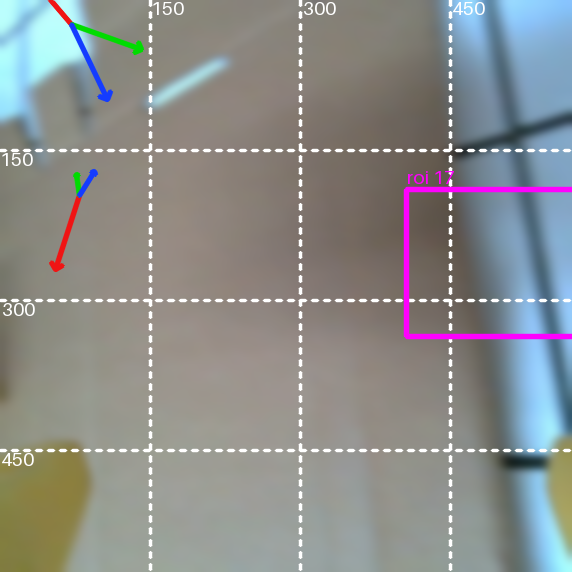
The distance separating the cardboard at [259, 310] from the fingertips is 109 mm.
